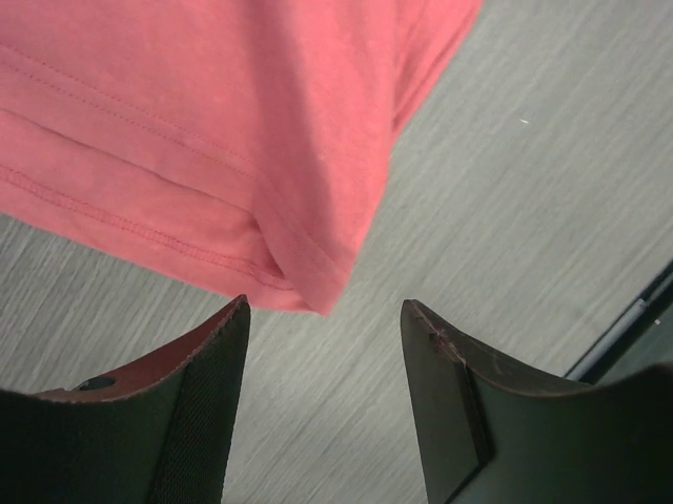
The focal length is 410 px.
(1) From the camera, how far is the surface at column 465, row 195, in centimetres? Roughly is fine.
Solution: approximately 22 centimetres
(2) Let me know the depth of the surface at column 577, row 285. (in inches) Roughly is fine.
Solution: approximately 11 inches
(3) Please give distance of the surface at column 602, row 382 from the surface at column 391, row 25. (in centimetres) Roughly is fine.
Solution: approximately 32 centimetres
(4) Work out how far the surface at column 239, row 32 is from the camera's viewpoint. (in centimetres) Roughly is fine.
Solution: approximately 16 centimetres
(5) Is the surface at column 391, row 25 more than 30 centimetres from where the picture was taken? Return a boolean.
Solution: false
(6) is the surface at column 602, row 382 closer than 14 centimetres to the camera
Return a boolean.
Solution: false
